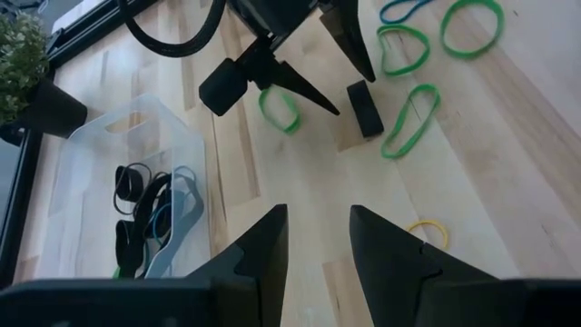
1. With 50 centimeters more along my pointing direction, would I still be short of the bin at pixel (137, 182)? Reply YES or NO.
NO
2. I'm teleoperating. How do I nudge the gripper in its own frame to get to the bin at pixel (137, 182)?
20.3 centimeters to the left, then 8.6 centimeters down, then 23.5 centimeters forward
